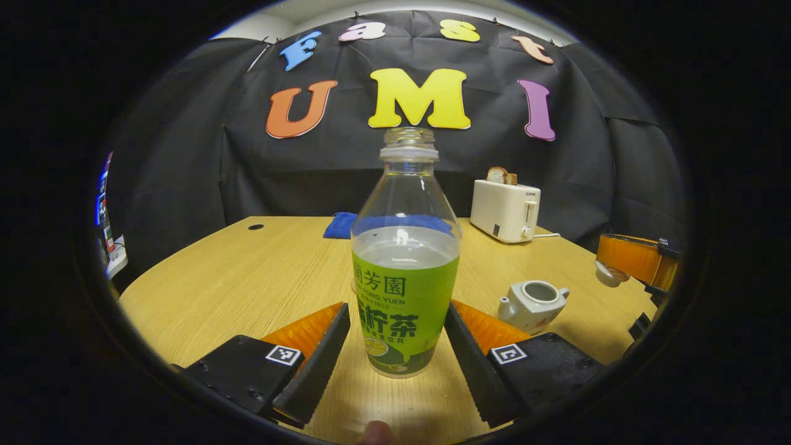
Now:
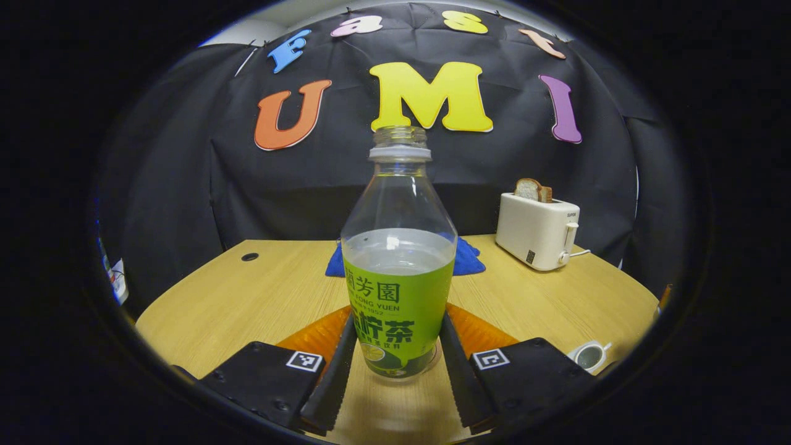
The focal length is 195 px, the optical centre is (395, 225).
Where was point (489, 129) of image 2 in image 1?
[467, 126]
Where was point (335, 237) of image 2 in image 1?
[332, 214]
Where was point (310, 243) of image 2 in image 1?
[309, 219]
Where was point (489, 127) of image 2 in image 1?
[467, 125]
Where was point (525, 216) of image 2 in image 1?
[492, 196]
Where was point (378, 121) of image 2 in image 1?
[374, 118]
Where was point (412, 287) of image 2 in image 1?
moved
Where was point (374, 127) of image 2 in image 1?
[372, 123]
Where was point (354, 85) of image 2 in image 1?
[356, 86]
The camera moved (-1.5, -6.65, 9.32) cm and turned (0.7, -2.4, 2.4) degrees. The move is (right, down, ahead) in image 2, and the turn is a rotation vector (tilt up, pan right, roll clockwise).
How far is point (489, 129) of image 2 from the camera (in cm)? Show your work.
In image 1: (467, 126)
Lens distortion: too large to triangulate
Depth ≈ 41.9 cm
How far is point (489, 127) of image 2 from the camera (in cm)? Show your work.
In image 1: (467, 125)
Lens distortion: too large to triangulate
Depth ≈ 41.7 cm
